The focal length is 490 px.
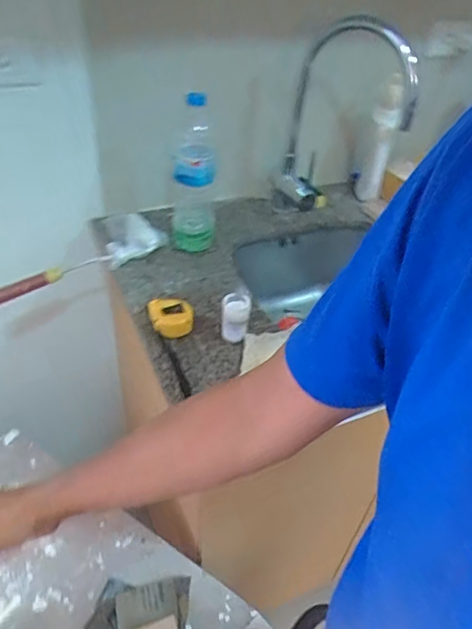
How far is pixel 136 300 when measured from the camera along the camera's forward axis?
2.573 ft

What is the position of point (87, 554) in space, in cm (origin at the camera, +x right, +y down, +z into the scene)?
(-23.5, 38.0, 77.3)

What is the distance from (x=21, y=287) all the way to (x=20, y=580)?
458 millimetres

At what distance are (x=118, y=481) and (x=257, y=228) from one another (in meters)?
0.637

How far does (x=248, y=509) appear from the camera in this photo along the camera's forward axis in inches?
32.28

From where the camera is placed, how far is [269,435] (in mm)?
414

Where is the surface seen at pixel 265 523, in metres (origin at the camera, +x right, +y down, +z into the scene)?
(0.053, 0.375, 0.877)

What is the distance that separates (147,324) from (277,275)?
1.302ft

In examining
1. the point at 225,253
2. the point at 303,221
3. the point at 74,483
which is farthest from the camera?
the point at 303,221

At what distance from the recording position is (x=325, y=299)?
35.9 cm

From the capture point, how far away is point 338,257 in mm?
1134

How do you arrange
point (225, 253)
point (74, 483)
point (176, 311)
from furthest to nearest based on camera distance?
point (225, 253)
point (176, 311)
point (74, 483)

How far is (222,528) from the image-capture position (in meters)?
0.808

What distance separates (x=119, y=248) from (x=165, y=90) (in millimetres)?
292

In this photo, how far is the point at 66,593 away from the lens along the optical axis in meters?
0.731

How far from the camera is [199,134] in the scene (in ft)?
2.598

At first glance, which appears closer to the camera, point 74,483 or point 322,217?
point 74,483

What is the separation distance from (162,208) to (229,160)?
168mm

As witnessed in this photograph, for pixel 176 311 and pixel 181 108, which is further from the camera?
pixel 181 108

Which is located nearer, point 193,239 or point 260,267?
point 193,239

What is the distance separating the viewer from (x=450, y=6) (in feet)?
3.357

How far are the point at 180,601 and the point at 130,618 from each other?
8.2cm

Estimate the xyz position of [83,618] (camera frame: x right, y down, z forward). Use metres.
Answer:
(-0.223, 0.444, 0.712)
